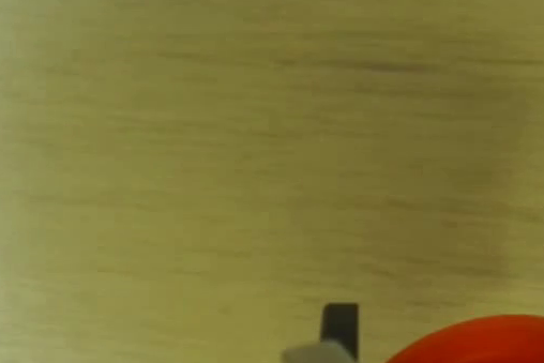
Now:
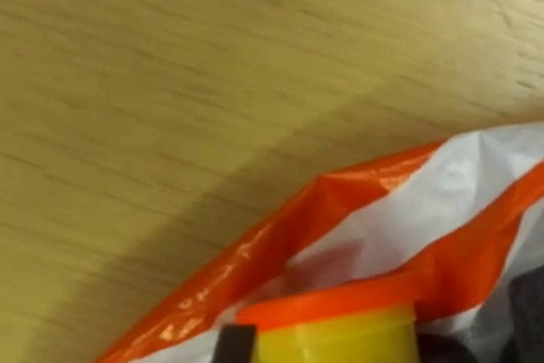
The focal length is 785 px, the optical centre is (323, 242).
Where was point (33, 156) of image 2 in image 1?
out of view
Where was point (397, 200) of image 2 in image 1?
out of view
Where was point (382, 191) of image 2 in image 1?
out of view
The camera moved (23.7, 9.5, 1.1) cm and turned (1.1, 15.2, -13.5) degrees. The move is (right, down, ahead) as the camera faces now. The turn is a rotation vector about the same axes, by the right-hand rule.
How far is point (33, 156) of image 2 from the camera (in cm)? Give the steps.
Same point in image 1: out of view, so can't triangulate
Depth by eye ≈ 24.2 cm
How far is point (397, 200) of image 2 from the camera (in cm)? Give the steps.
Same point in image 1: out of view, so can't triangulate
Depth by eye ≈ 21.6 cm
